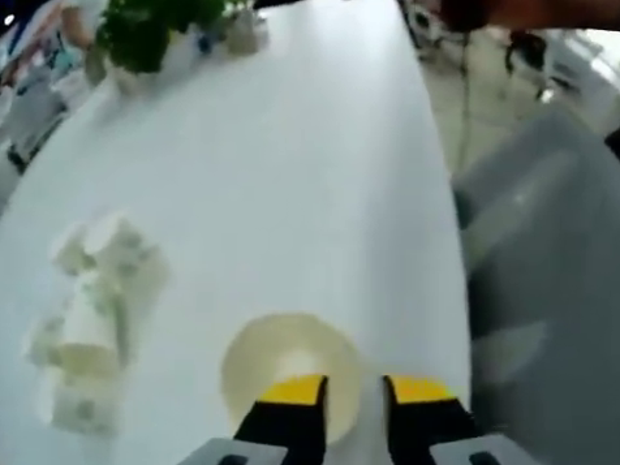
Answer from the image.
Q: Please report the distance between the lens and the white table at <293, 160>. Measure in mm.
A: ~311 millimetres
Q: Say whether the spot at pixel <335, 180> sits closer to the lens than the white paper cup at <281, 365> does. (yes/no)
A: no
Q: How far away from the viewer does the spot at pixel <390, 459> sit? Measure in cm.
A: ~14.1 centimetres
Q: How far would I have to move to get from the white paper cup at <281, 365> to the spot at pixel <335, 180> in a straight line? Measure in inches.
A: ~8.2 inches
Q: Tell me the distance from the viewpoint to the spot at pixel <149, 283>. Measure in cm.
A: ~24.2 centimetres
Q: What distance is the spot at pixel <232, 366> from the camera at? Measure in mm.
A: ~119 millimetres
